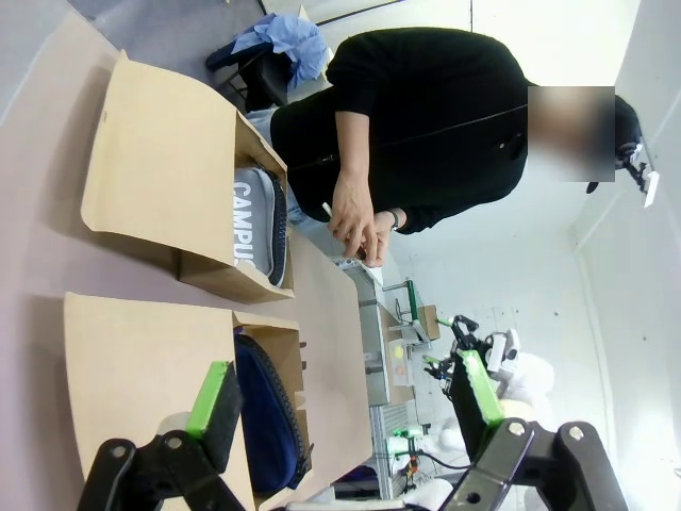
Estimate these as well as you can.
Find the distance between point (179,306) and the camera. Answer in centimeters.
35.2cm

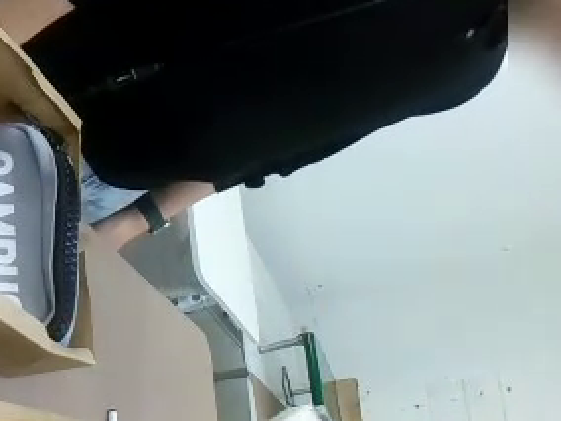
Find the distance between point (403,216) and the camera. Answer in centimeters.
374.3cm

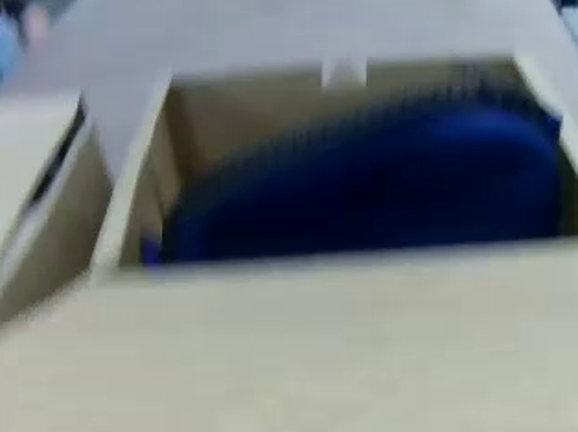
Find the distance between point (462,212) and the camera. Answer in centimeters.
28.2cm

